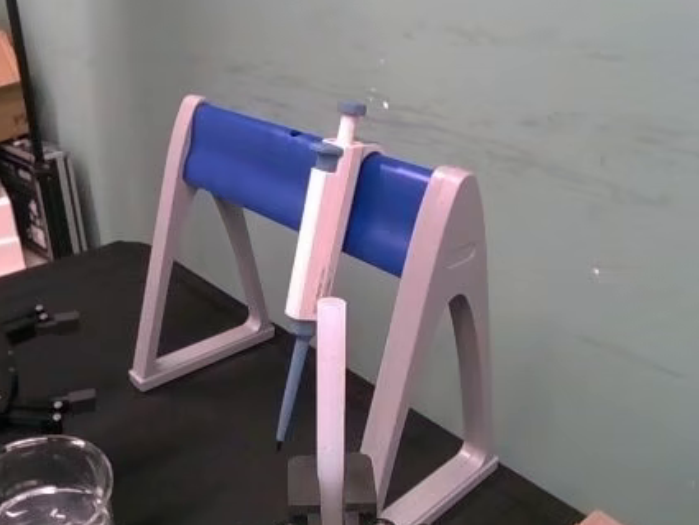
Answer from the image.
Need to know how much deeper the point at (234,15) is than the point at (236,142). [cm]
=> Compared with the point at (236,142), the point at (234,15) is farther from the lens by 51.8 cm.
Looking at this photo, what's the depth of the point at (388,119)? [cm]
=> The depth of the point at (388,119) is 86.8 cm.
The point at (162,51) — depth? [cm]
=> Judging by eye, the point at (162,51) is 121.1 cm from the camera.
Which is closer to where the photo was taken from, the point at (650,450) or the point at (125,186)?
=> Of the two, the point at (650,450) and the point at (125,186), the one nearest the camera is the point at (650,450).
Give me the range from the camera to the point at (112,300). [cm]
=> In camera coordinates, the point at (112,300) has a depth of 76.2 cm.
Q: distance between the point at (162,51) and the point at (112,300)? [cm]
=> The distance from the point at (162,51) to the point at (112,300) is 64.3 cm.
